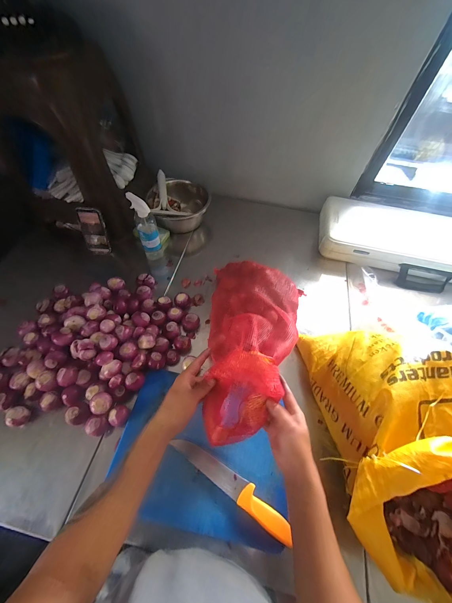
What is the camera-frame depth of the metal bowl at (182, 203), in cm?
96.2
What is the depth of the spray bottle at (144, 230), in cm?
81.9
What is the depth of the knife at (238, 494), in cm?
54.2
